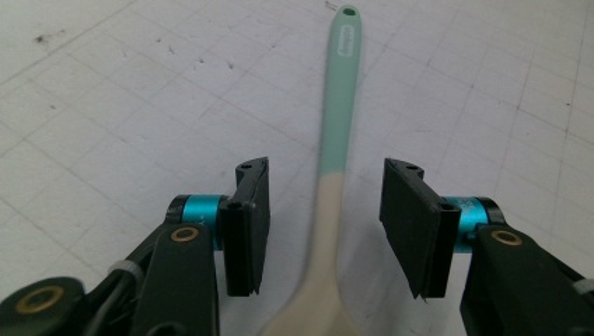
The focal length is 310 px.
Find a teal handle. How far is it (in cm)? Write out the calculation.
Location: (341, 66)
Edge pixels: (325, 89), (354, 92)
Apparent size = sqrt((354 - 325)^2 + (92 - 89)^2) = 29 px
Physical size ≈ 1.4 cm
Depth = focal length * physical size / apparent size = 310 * 1.4 / 29 = 15.0 cm
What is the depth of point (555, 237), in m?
0.12
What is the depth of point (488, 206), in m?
0.07
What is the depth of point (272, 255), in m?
0.10
